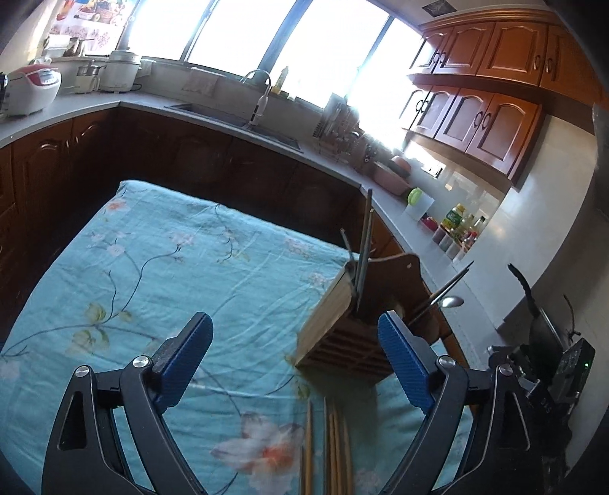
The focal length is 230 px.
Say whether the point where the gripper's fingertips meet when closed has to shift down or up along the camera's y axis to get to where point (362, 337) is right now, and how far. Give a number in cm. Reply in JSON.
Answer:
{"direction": "down", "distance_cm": 6.2}

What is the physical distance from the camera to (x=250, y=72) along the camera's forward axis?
1.120 m

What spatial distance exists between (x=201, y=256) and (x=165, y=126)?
970mm

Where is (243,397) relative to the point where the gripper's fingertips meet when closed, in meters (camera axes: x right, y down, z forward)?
(-0.055, 0.127, 0.087)

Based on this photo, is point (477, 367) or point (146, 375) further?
point (477, 367)

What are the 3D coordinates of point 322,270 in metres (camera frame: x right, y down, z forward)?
(0.059, 0.042, 0.478)

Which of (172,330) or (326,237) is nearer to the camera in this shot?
(172,330)

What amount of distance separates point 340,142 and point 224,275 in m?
1.343

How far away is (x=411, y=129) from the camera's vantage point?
127.5 cm

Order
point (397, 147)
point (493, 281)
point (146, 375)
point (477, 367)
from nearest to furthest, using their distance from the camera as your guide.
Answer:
point (146, 375) < point (477, 367) < point (493, 281) < point (397, 147)

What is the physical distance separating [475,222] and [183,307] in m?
1.297

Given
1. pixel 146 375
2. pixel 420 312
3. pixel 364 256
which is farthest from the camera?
pixel 420 312

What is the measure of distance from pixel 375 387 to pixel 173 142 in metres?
1.246

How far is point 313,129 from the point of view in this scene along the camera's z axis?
1456mm

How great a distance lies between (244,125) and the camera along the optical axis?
124.9 centimetres

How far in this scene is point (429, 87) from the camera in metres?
1.124

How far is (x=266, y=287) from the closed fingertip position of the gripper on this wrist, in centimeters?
24.8

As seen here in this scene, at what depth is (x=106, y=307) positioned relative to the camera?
0.212m

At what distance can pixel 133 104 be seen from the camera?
2.684ft

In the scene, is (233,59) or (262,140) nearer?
(262,140)

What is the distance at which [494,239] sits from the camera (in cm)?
66.9

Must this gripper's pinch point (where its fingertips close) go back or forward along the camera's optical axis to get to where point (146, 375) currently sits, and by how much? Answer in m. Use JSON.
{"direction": "back", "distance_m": 0.070}

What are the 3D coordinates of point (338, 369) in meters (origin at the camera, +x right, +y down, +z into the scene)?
(0.060, 0.158, 0.279)

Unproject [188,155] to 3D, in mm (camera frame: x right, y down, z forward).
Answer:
(-529, -477, 1034)

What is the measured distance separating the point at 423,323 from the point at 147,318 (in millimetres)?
345

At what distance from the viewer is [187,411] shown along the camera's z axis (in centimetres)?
17.7

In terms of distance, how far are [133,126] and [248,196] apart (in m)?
0.760
